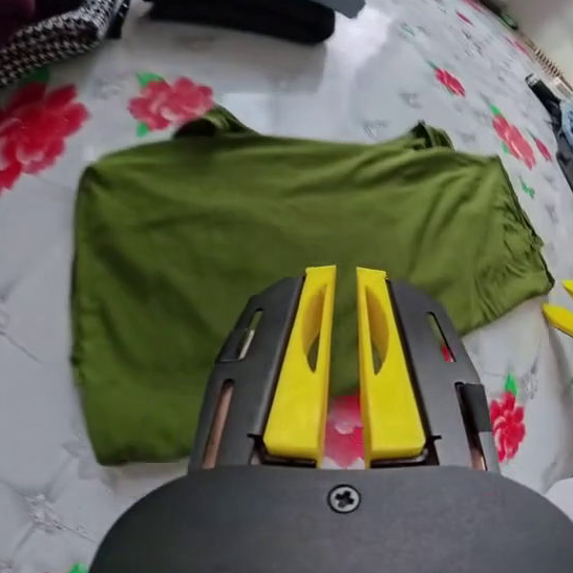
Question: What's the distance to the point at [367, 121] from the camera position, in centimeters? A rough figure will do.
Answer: The camera is 30 cm from the point at [367, 121].

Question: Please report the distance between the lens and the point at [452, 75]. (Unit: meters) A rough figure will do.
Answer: The point at [452, 75] sits about 0.41 m away.

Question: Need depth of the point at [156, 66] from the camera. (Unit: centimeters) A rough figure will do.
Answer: Looks like 24 cm.

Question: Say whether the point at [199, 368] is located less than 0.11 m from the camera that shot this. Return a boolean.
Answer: False

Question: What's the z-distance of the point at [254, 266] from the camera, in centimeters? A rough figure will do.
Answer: The depth is 21 cm.

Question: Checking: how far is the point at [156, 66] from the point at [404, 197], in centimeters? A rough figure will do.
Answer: About 29 cm, straight-line.

